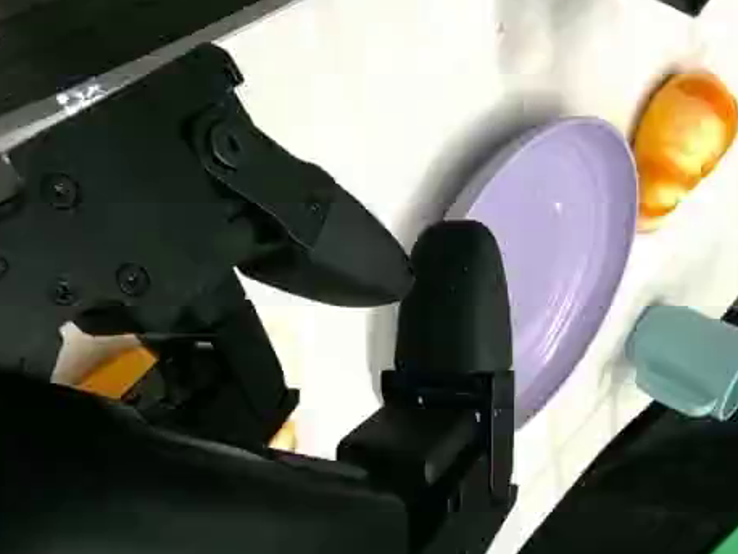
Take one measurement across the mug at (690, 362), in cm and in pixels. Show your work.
True span: about 8.3 cm
Edges: (671, 408), (710, 318)
Span in the image = sqrt((710 - 671)^2 + (408 - 318)^2) = 98 px
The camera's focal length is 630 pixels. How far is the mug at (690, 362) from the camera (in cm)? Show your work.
Depth = focal length * true span / span in the image = 630 * 8.3 / 98 = 53.4 cm
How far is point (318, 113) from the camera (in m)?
0.228
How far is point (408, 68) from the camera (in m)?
0.248
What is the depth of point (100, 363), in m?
0.217
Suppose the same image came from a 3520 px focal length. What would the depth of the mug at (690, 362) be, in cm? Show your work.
Depth = focal length * true span / span in the image = 3520 * 8.3 / 98 = 298.1 cm
